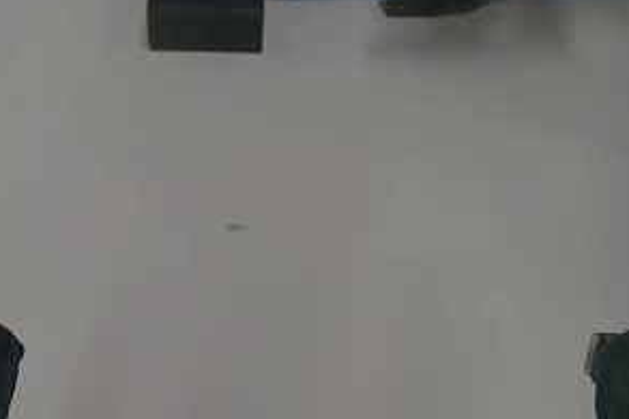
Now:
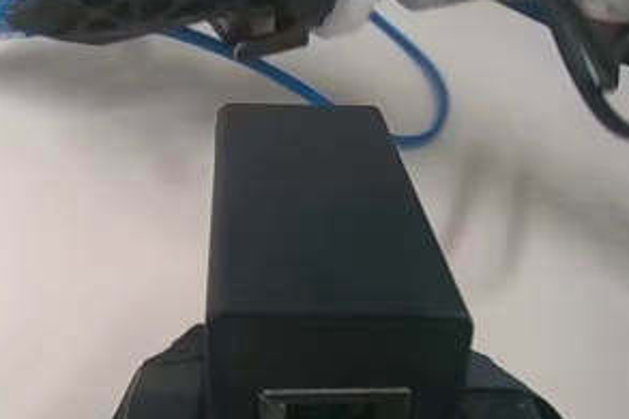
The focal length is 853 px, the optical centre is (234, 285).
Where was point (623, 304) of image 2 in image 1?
out of view
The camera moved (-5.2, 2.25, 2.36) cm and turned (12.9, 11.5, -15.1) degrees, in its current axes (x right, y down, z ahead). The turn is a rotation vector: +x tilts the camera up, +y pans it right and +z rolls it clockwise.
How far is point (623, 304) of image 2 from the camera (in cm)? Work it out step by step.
Same point in image 1: out of view, so can't triangulate
Estimated depth ≈ 34.3 cm
